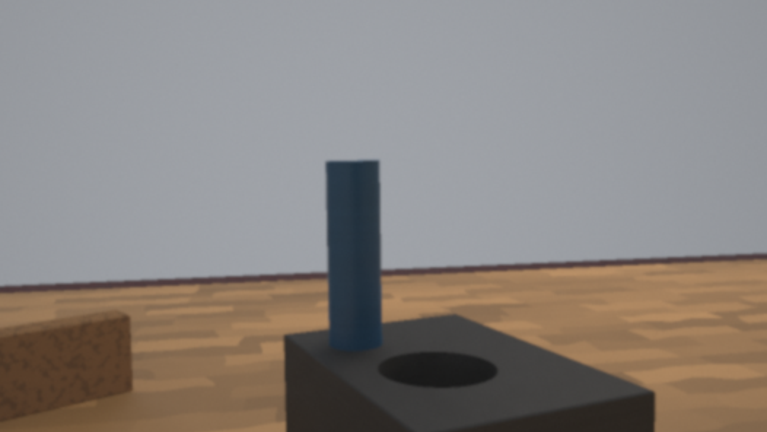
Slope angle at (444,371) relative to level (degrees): 90
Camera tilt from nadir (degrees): 85
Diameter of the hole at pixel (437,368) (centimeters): 4
